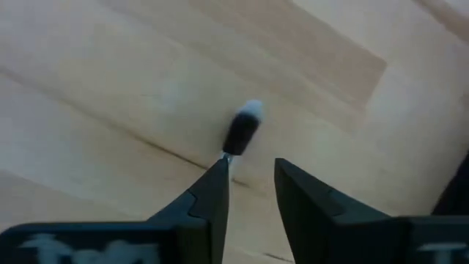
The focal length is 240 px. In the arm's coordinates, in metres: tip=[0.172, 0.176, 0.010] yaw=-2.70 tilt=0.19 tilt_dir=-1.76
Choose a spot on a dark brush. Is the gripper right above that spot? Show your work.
Dark brush: at (242, 132)
Spot straight below the gripper: (248, 155)
Offset right in the picture ≈ -0.003 m
Offset up in the picture ≈ 0.014 m
Picture right, in the arm's axes = (cos(yaw), sin(yaw)) = (cos(-2.70), sin(-2.70)) = (-0.904, -0.427)
Picture up, in the arm's axes = (-sin(yaw), cos(yaw)) = (0.427, -0.904)
Move = offset right × picture right + offset up × picture up = -0.003 × (-0.904, -0.427) + 0.014 × (0.427, -0.904) = (0.009, -0.011) m
Target = tip + move = (0.172, 0.176) + (0.009, -0.011) = (0.181, 0.165) m
Distance to move = √(0.009² + (-0.011)²) = 0.014 m
Lined up (within 0.02 m)? 0.014 < 0.02, so yes
